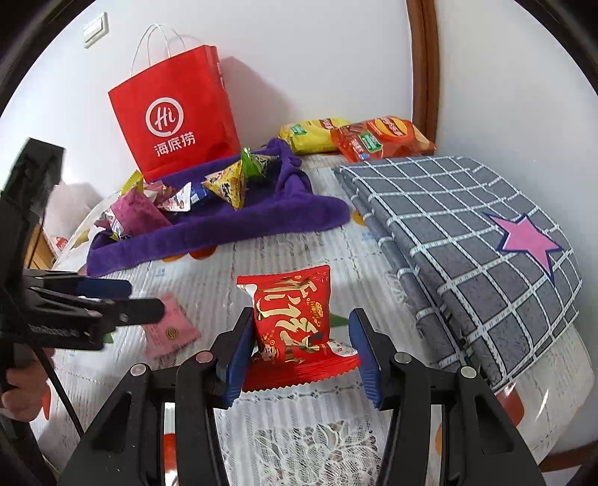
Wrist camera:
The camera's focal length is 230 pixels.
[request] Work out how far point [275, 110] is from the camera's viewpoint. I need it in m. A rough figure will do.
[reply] About 0.47 m.
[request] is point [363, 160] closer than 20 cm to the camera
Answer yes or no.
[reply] no
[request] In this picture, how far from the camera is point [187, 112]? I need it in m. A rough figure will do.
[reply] I'd estimate 0.33 m.
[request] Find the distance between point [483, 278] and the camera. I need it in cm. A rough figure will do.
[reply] 14 cm.
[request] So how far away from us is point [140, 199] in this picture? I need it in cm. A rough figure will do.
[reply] Approximately 25 cm.
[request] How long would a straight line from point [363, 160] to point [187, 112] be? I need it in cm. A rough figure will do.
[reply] About 34 cm apart.
